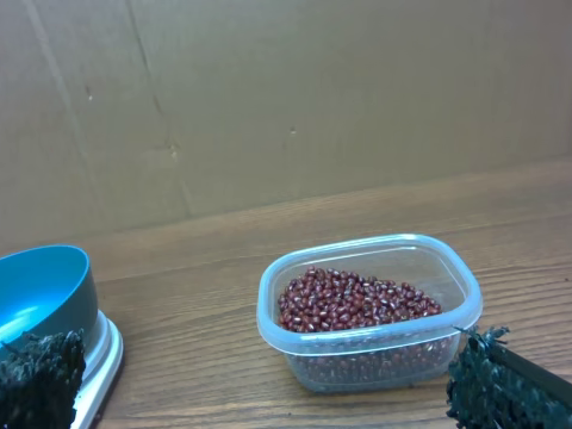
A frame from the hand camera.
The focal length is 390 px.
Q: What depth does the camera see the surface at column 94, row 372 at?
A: The surface at column 94, row 372 sits about 32.4 cm away.
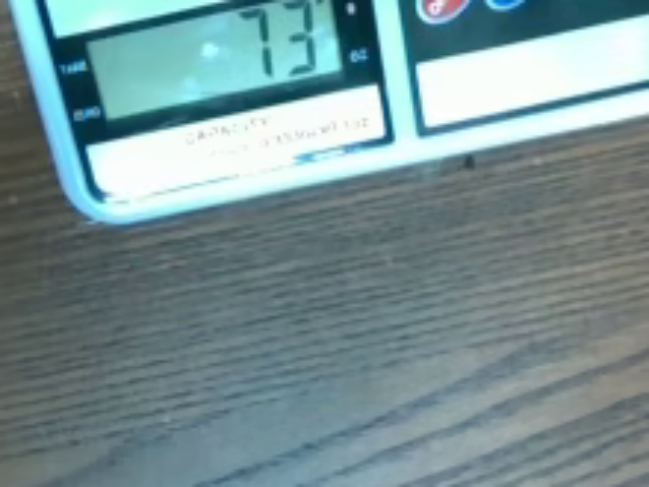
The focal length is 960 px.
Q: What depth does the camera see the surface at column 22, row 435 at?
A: The surface at column 22, row 435 sits about 24.2 cm away.
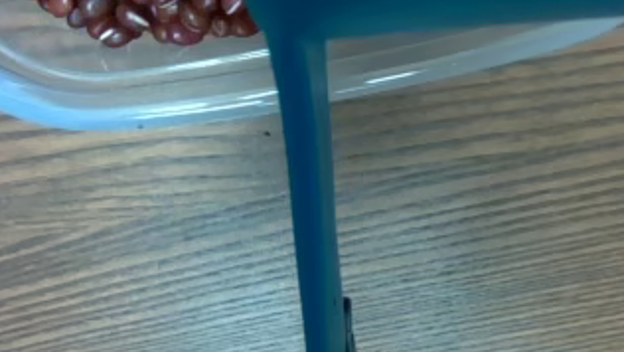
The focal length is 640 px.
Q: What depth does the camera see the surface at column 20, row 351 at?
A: The surface at column 20, row 351 sits about 24.1 cm away.
